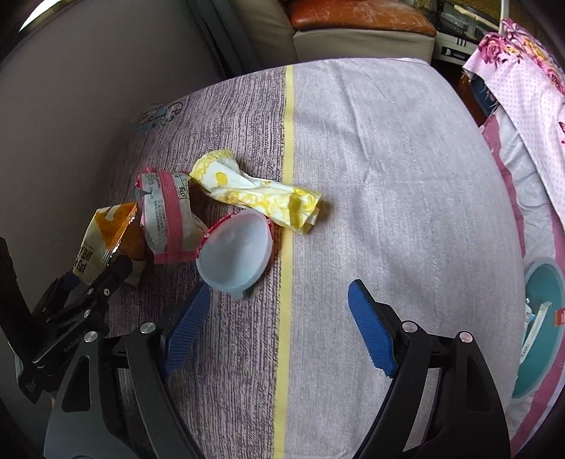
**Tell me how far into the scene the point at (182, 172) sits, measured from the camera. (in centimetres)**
20.1

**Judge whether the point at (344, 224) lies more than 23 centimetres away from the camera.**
No

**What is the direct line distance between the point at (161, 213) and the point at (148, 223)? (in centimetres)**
1.4

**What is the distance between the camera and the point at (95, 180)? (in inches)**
13.2

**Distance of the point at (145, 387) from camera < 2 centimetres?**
No

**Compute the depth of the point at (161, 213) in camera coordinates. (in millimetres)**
155

